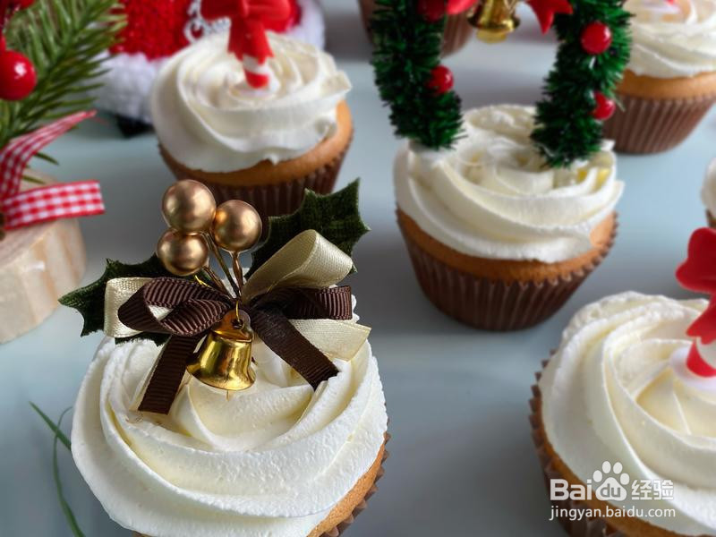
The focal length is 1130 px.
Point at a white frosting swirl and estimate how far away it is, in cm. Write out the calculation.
Pixel: (506, 192)
Edges: (395, 174), (613, 208)
Span in pixels = sqrt((613 - 395)^2 + (208 - 174)^2) = 221 px
True span: about 6.5 cm
Depth = focal length * true span / span in pixels = 1130 * 6.5 / 221 = 33.2 cm
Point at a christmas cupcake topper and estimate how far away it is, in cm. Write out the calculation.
Pixel: (246, 303)
Edges: (85, 325), (351, 266)
Span in pixels = sqrt((351 - 85)^2 + (325 - 266)^2) = 272 px
True span: about 5.9 cm
Depth = focal length * true span / span in pixels = 1130 * 5.9 / 272 = 24.5 cm
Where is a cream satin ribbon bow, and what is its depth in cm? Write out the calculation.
Pixel: (272, 276)
Edges: (106, 295), (369, 328)
Span in pixels = sqrt((369 - 106)^2 + (328 - 295)^2) = 265 px
True span: about 5.7 cm
Depth = focal length * true span / span in pixels = 1130 * 5.7 / 265 = 24.3 cm
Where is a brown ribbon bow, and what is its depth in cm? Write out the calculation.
Pixel: (212, 310)
Edges: (124, 324), (352, 315)
Span in pixels = sqrt((352 - 124)^2 + (324 - 315)^2) = 228 px
True span: about 5.0 cm
Depth = focal length * true span / span in pixels = 1130 * 5.0 / 228 = 24.8 cm
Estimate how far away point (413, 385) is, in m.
0.337
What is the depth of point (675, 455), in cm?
26.4
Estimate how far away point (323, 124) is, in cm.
36.0
